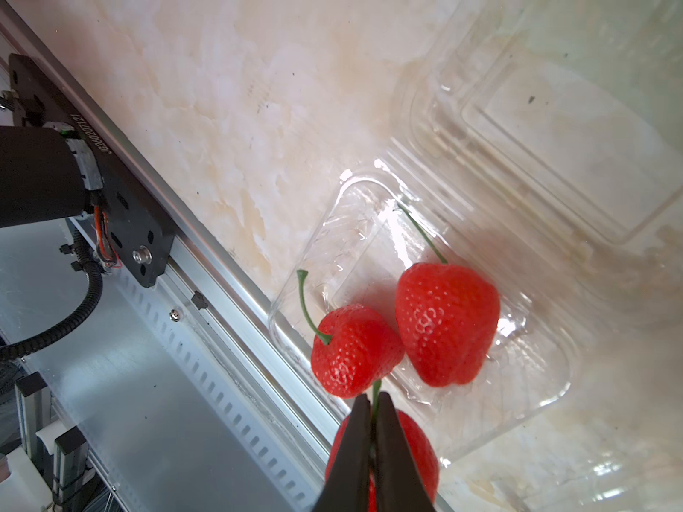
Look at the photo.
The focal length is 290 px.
Input: Does the camera see point (236, 235) from a shorter distance than point (331, 472)? Answer in JSON.
Output: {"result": false}
Input: Is it more than 420 millimeters from the camera to the metal rail at (223, 274)? Answer in JSON.
Output: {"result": false}
Input: Give me the range from the camera to point (205, 469). In millimeters, please. No need to be exact. Answer in JSON.
Output: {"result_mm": 303}
Input: What distance separates point (309, 489) from the camera, in millimeters? No need to be exact. Answer in JSON.
Output: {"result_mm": 223}
